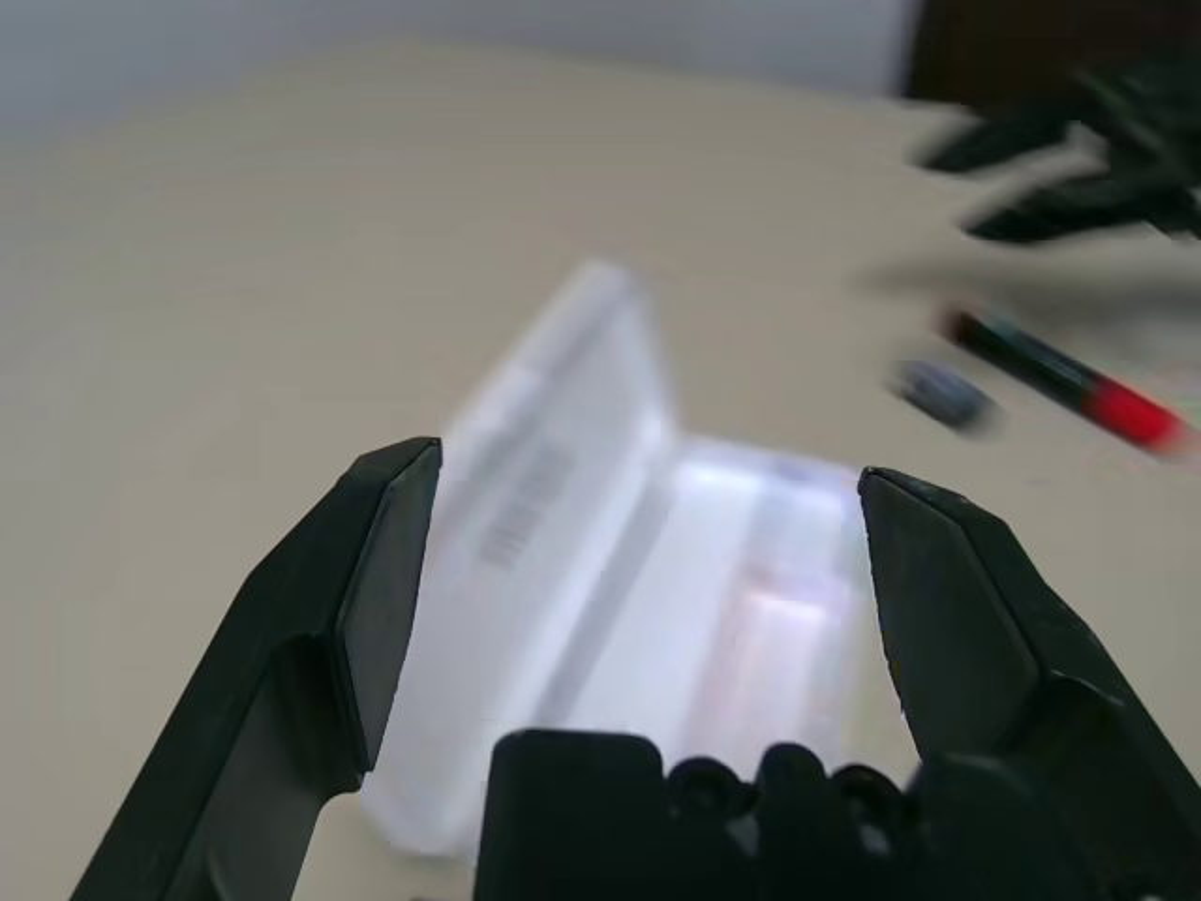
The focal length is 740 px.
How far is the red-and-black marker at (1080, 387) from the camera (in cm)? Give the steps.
True span ~ 12.2 cm
Edge pixels: (948, 316), (1181, 442)
Span in the image = sqrt((1181 - 948)**2 + (442 - 316)**2) = 265 px
Depth = focal length * true span / span in the image = 740 * 12.2 / 265 = 34.1 cm
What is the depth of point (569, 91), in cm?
79.4
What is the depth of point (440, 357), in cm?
41.4
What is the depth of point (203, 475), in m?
0.354
